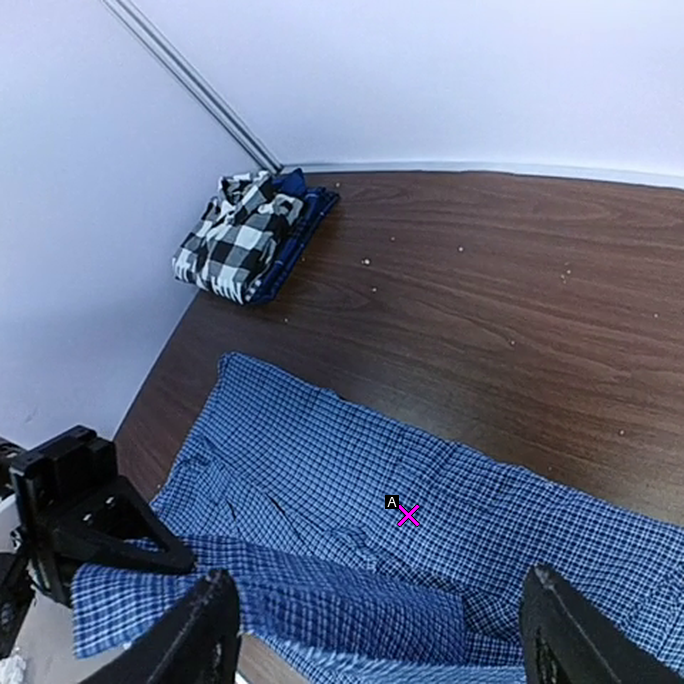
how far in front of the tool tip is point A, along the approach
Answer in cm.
26.0cm
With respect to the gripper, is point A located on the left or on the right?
Right
